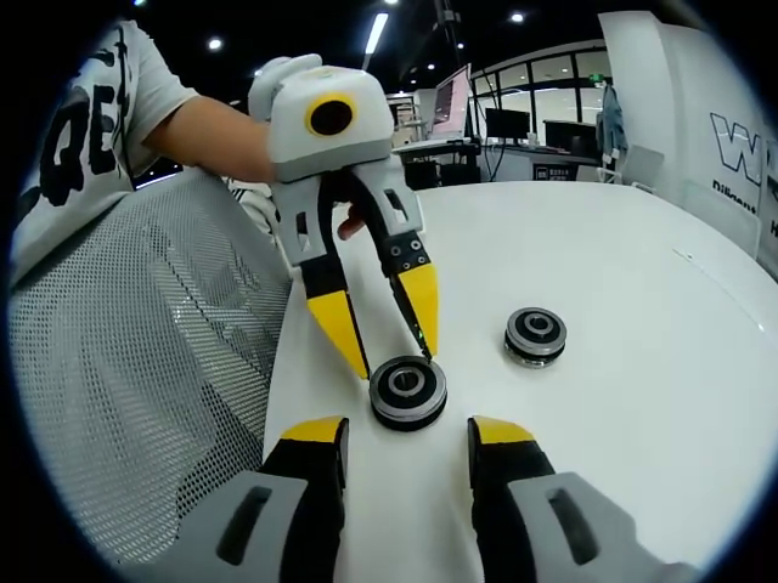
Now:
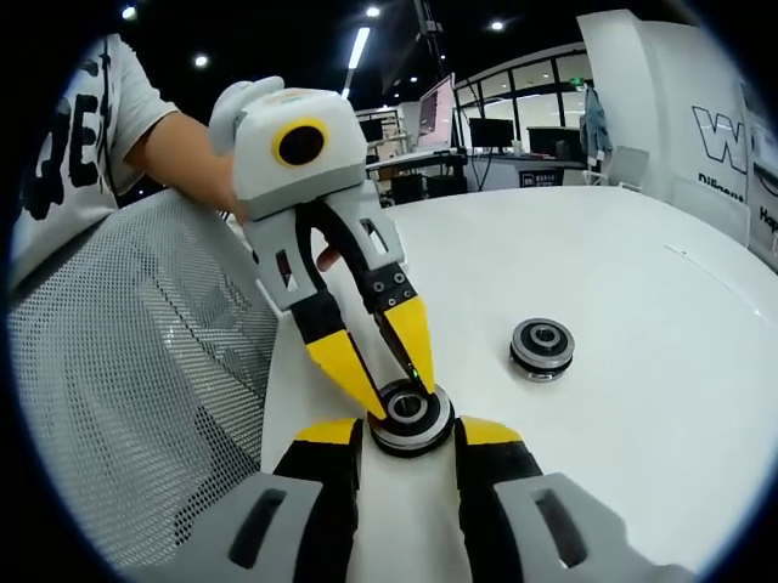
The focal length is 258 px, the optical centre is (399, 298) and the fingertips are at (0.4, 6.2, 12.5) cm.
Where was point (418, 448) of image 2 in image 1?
[415, 420]
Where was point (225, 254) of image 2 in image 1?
[238, 234]
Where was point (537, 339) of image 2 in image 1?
[531, 327]
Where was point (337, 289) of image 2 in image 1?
[355, 270]
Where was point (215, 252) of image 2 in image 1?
[228, 231]
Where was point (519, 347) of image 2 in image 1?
[513, 334]
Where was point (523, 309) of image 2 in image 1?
[522, 298]
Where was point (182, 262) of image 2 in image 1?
[195, 242]
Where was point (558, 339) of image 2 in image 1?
[551, 328]
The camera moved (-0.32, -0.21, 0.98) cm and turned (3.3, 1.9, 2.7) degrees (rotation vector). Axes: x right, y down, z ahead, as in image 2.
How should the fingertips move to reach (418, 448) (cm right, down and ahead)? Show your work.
In image 1: (415, 420)
Lens distortion: too large to triangulate
Estimated depth: about 10.4 cm
Right of the camera: about 0.9 cm
Down from the camera: about 6.9 cm
Offset = (right, down, depth) - fingertips = (0.9, 6.9, 10.4) - (0.4, 6.2, 12.5) = (0.5, 0.7, -2.1) cm
If I closed now, would that point be between the fingertips? yes
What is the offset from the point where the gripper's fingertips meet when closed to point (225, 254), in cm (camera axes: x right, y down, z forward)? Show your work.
In image 1: (238, 234)
Lens distortion: too large to triangulate
Estimated depth: about 22.1 cm
Right of the camera: about -18.0 cm
Down from the camera: about -4.6 cm
Offset = (right, down, depth) - fingertips = (-18.0, -4.6, 22.1) - (0.4, 6.2, 12.5) = (-18.4, -10.8, 9.6) cm
If I closed now, would that point be between the fingertips? no
